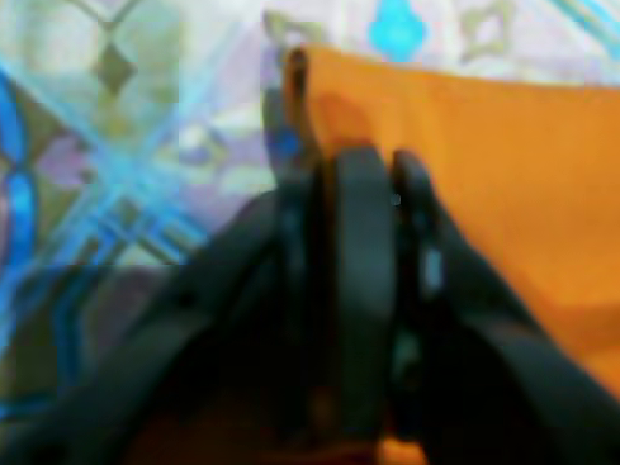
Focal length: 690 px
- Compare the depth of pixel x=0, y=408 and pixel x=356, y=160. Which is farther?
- Pixel x=0, y=408.
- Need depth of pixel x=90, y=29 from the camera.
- 15.4 cm.
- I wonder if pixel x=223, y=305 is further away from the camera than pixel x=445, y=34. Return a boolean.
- False
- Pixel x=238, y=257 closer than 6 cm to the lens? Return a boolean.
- False
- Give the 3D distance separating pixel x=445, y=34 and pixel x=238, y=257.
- 9.2 cm.
